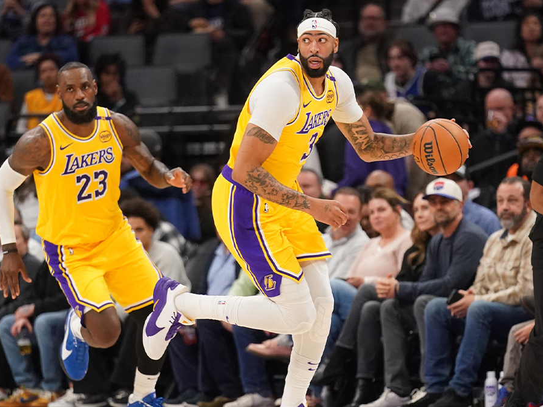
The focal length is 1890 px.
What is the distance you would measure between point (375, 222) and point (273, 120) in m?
5.30

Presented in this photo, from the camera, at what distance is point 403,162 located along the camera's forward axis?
60.9ft

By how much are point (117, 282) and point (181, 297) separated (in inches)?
41.4

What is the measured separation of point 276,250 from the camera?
11.1 meters

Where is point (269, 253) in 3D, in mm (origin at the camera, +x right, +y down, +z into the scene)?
(-11, 290, 11047)

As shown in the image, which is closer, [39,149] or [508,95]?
[39,149]

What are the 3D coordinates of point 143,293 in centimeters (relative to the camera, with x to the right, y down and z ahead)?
(-87, 61, 1287)

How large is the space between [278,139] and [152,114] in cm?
1141

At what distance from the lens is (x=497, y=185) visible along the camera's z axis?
18.8 m

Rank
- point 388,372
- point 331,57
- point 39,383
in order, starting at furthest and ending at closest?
point 39,383 > point 388,372 > point 331,57

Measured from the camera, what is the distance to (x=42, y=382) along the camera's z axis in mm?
16871

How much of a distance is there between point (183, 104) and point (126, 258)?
395 inches

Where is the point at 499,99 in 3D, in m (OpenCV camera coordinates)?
(2.27, -1.04, 18.88)

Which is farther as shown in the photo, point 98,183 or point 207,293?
point 207,293

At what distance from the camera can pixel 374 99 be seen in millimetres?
18339

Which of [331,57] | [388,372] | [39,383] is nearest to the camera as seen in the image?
[331,57]

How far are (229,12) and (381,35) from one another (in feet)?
11.8

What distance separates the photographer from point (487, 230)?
627 inches

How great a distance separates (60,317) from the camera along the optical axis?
55.3 feet

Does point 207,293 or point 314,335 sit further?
point 207,293

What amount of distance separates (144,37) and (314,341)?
13.7 m

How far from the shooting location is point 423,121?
61.7ft

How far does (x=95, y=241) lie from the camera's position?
1280 cm
